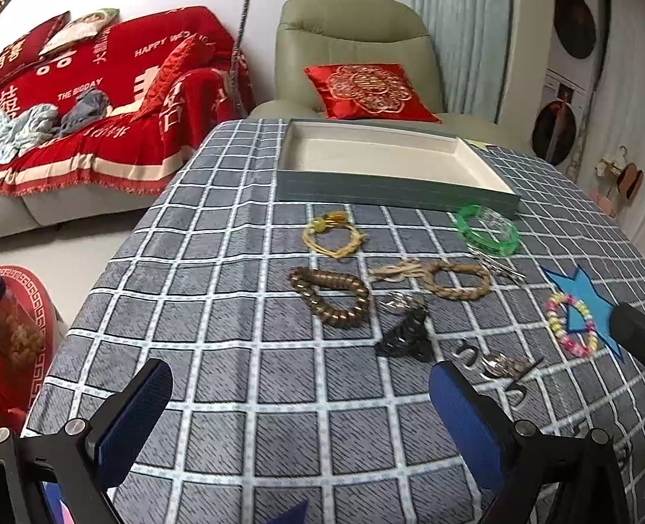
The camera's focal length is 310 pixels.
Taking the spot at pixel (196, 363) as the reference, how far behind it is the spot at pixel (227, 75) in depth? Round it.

71cm

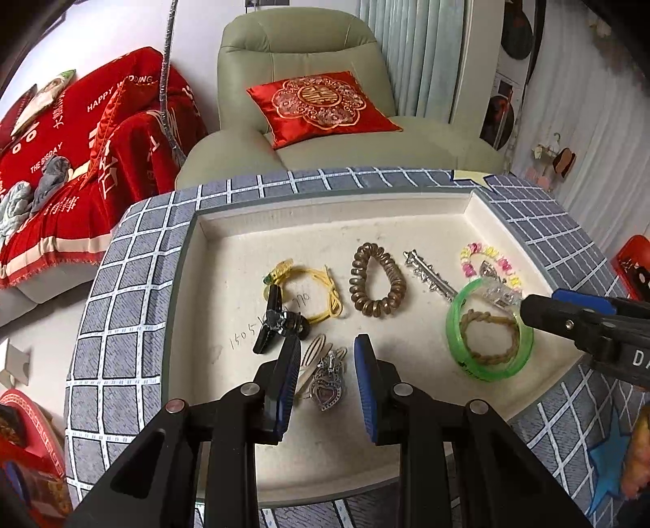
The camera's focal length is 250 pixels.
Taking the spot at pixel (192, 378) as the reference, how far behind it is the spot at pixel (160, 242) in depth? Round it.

9cm

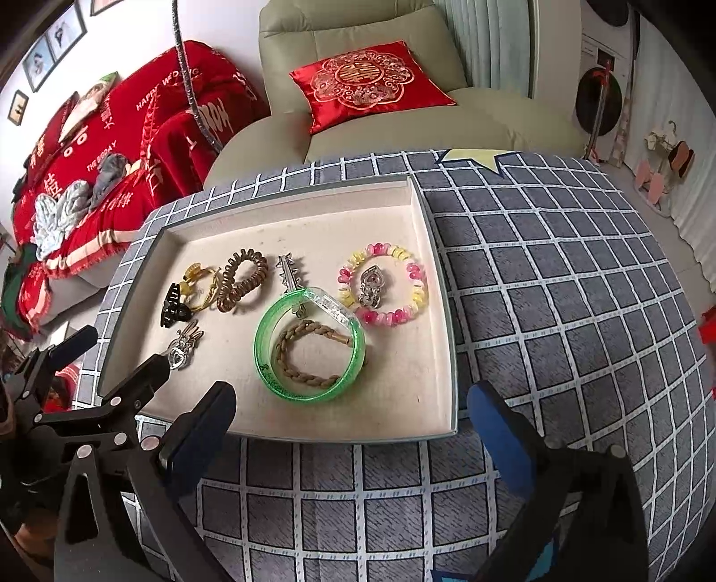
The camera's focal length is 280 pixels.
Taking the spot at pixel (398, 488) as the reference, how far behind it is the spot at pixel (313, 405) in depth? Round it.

3cm

